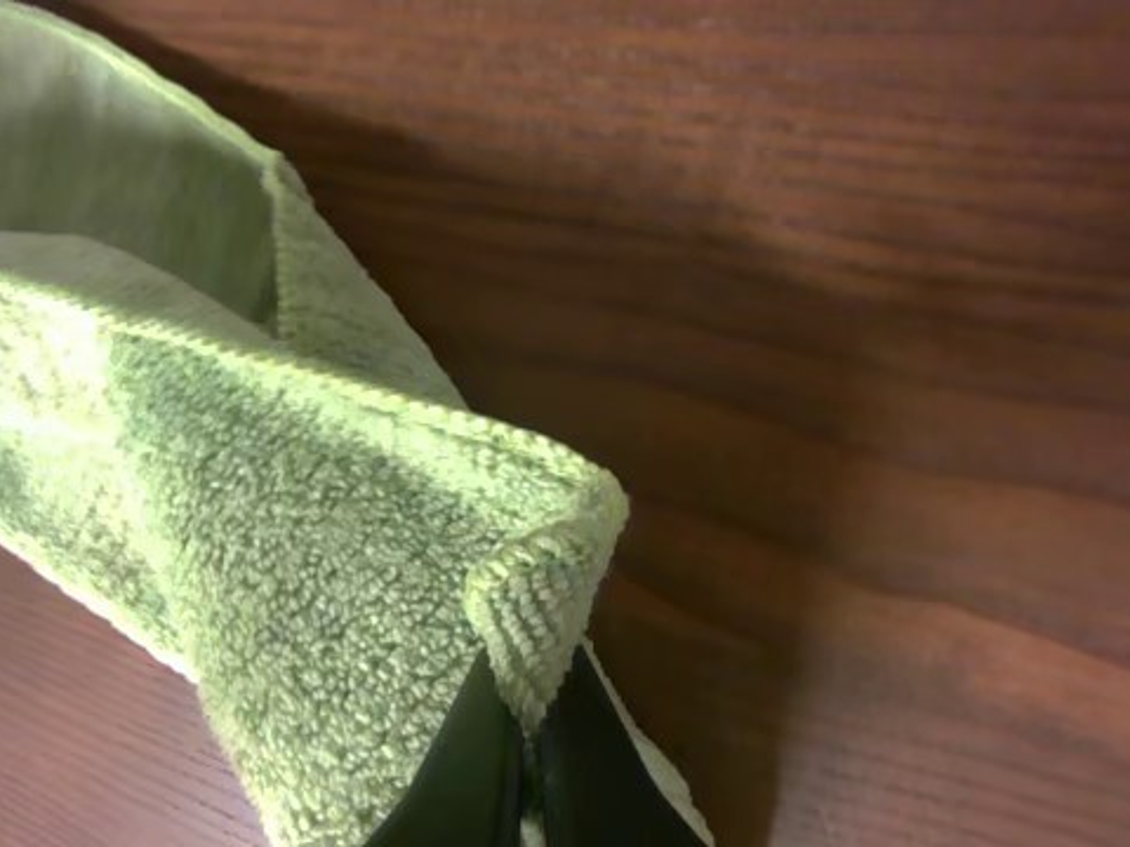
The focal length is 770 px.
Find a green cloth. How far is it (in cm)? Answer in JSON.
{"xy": [111, 344], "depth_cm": 16.6}
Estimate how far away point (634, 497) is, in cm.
16.6
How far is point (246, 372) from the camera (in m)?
0.152
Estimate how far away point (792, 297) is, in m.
0.154
